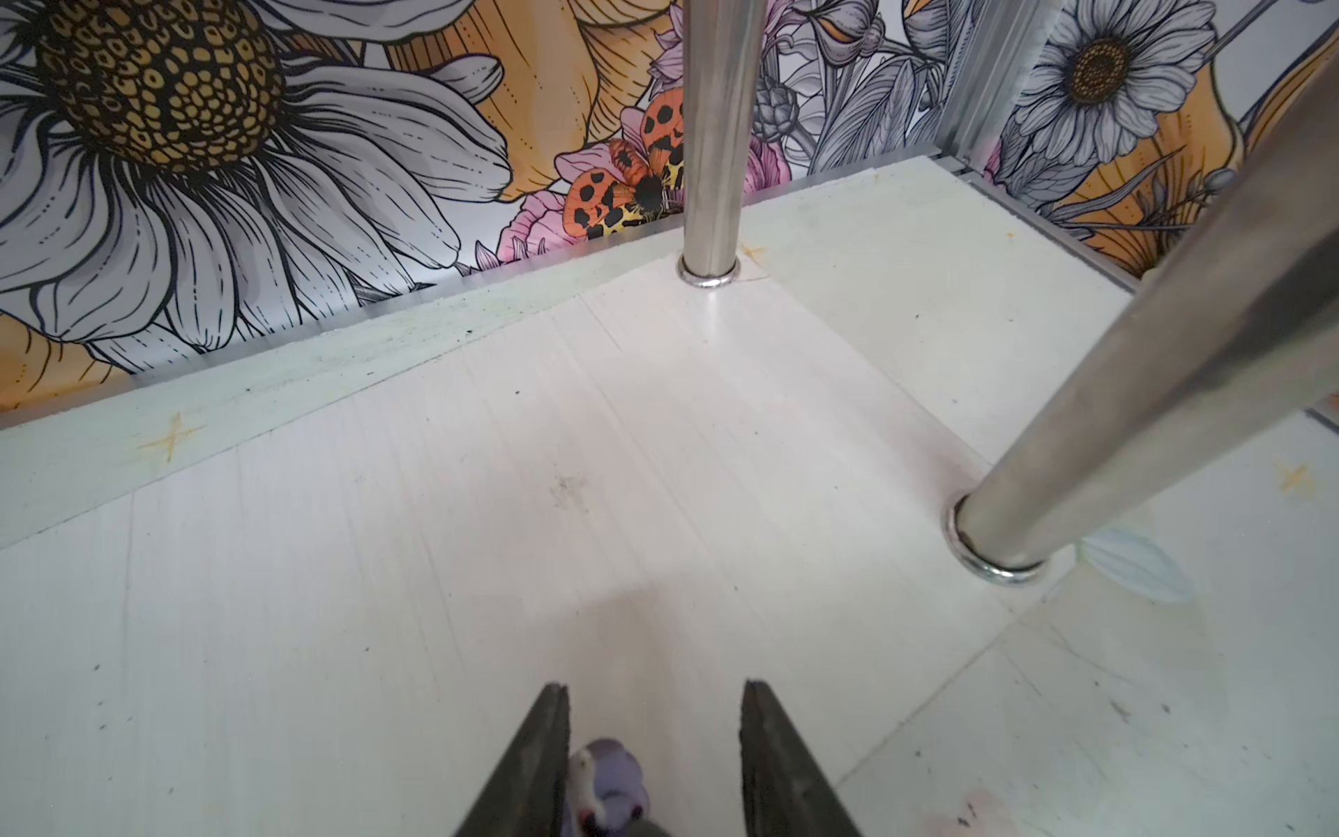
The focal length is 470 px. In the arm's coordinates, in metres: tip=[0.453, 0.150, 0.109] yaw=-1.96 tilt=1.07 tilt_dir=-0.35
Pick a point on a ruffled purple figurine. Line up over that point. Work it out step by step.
Ruffled purple figurine: at (607, 794)
Spot straight below the gripper: (659, 729)
Offset right in the picture: about -0.012 m
Offset up in the picture: about -0.013 m
Picture right, in the arm's axes = (cos(yaw), sin(yaw)) = (cos(-1.96), sin(-1.96)) = (-0.379, -0.925)
Picture up, in the arm's axes = (-sin(yaw), cos(yaw)) = (0.925, -0.379)
Move = offset right * picture right + offset up * picture up = -0.012 * (-0.379, -0.925) + (-0.013) * (0.925, -0.379) = (-0.007, 0.016) m
Goal = tip + move = (0.453, 0.150) + (-0.007, 0.016) = (0.446, 0.166) m
Distance to move = sqrt((-0.007)^2 + 0.016^2) = 0.017 m
Lined up to begin with (within 0.02 m)? 0.017 < 0.02, so yes
